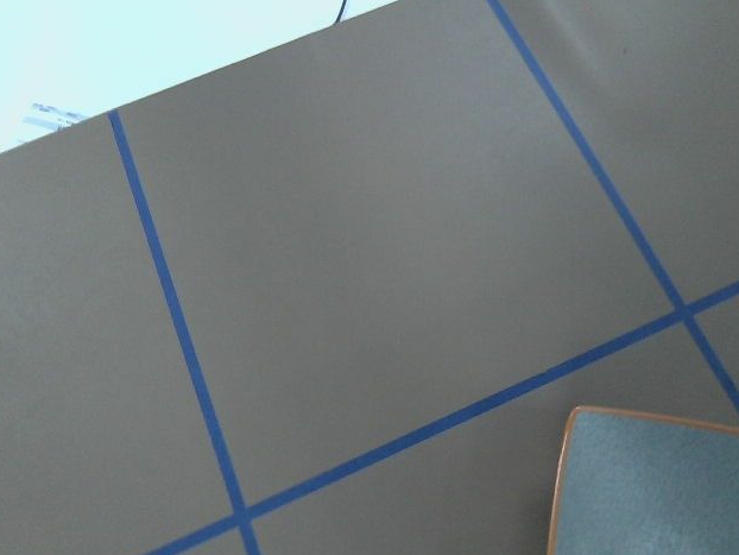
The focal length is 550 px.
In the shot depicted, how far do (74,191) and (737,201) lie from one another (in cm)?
61.8

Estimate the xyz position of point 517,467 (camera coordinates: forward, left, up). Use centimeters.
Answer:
(44.1, -11.8, -15.2)

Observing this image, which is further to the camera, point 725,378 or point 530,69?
point 530,69

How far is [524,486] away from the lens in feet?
1.431

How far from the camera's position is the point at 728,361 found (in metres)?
0.461

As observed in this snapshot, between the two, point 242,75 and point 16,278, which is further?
point 242,75

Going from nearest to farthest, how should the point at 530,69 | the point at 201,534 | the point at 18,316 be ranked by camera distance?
the point at 201,534 → the point at 18,316 → the point at 530,69

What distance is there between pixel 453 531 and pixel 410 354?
14.2 cm

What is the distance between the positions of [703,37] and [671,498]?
17.81 inches

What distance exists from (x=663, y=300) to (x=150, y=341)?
17.62 inches

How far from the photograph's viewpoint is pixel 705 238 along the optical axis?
0.494 m

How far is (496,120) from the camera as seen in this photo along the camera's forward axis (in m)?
0.535

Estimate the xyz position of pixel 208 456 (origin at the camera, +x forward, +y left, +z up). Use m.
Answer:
(0.450, 0.132, -0.147)

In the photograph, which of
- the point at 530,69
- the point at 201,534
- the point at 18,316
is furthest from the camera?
the point at 530,69

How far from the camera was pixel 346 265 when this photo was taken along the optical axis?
49.6 centimetres

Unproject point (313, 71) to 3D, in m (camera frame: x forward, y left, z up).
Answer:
(0.557, 0.057, 0.208)

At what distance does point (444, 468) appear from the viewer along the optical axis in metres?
0.442

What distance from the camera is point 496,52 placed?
0.558m

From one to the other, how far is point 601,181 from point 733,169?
0.124m

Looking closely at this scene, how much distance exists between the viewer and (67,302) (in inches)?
19.38

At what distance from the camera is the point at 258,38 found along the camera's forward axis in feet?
2.294

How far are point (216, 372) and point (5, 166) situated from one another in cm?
30.0

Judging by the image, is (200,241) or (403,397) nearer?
(403,397)
